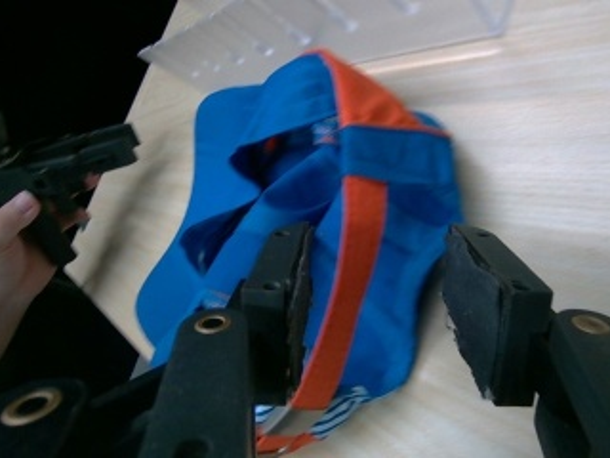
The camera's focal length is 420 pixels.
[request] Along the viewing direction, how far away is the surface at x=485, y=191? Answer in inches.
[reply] Roughly 6 inches from the viewpoint.
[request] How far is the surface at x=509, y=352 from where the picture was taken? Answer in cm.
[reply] I'd say 7 centimeters.
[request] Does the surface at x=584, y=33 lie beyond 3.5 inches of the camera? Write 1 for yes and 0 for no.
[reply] 1
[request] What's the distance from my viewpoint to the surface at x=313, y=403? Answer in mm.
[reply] Around 135 millimeters.
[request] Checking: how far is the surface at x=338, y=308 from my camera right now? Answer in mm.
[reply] The camera is 127 millimeters from the surface at x=338, y=308.
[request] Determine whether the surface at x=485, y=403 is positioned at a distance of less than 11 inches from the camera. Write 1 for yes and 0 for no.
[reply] 1
